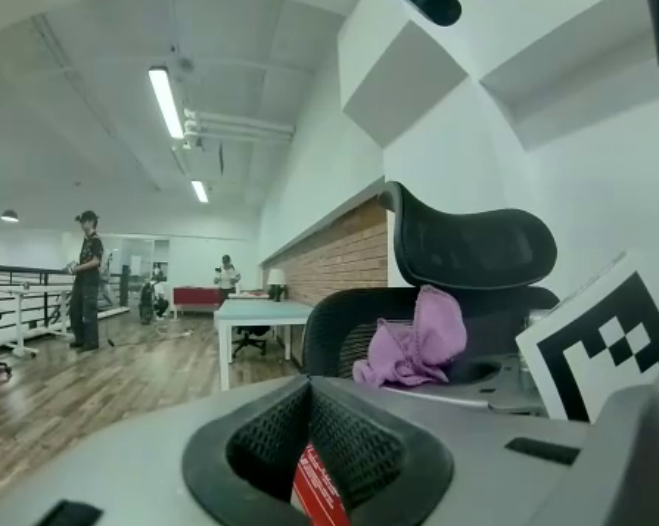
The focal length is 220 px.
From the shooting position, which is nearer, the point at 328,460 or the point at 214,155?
the point at 328,460

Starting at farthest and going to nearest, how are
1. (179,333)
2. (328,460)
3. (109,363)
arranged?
(179,333) > (109,363) > (328,460)

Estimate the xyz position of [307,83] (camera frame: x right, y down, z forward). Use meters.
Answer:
(-0.201, -1.967, 2.060)

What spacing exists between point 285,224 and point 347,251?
1356 mm

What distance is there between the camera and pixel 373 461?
0.064m

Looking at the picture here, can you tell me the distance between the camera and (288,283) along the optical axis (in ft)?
9.467

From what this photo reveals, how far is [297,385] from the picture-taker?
0.305 feet

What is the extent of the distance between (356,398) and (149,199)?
19.257 ft

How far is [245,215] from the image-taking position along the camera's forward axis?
4.815 m

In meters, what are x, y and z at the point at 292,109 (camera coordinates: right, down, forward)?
(-0.423, -1.913, 2.446)

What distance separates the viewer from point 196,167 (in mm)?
3196

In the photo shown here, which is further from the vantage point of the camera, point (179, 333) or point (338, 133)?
point (179, 333)

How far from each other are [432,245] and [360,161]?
0.989 metres

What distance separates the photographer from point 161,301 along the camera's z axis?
12.996 ft

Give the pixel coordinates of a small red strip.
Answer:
(320, 520)

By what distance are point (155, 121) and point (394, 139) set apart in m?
3.558

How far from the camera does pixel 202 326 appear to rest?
12.656ft

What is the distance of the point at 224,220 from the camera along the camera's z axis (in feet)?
15.348
